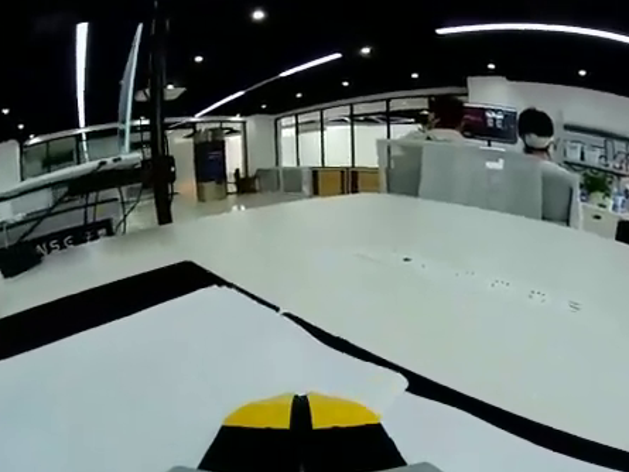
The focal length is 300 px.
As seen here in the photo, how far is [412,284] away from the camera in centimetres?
27.1

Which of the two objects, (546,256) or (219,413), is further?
(546,256)

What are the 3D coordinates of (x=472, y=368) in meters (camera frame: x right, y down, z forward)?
(0.095, 0.075, 0.146)

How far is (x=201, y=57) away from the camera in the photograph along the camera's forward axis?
3700 millimetres

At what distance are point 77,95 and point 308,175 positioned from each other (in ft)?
15.20

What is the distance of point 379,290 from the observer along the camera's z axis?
0.856 feet

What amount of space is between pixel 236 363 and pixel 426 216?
569 mm

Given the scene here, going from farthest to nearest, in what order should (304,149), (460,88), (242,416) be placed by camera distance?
(304,149) > (460,88) > (242,416)

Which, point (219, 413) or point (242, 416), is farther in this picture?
point (219, 413)

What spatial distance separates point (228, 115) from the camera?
538.2 cm

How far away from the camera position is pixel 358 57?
4.06 metres

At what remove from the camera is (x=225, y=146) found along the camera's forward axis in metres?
5.08

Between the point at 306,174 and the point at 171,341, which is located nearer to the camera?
the point at 171,341

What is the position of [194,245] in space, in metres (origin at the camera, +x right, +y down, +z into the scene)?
(-0.182, 0.011, 0.429)

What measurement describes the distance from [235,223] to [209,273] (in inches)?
10.89

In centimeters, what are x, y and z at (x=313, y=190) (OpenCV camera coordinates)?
(-2.4, -91.5, 588.6)

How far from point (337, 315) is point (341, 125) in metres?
5.90

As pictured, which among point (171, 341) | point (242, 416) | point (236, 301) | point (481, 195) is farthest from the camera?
point (481, 195)

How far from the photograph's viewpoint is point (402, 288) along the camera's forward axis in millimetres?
263

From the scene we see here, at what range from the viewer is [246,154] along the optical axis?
5.41 m

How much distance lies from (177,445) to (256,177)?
568.9 centimetres

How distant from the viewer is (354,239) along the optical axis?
43.7 cm

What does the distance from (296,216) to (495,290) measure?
17.42 inches
